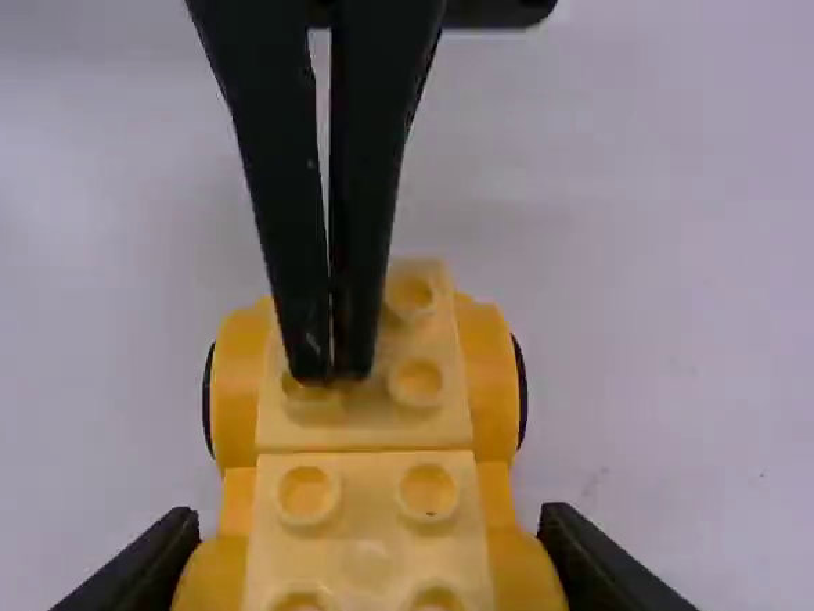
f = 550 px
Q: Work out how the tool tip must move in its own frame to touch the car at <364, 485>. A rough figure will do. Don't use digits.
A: left: zero centimetres / up: two centimetres / back: one centimetre
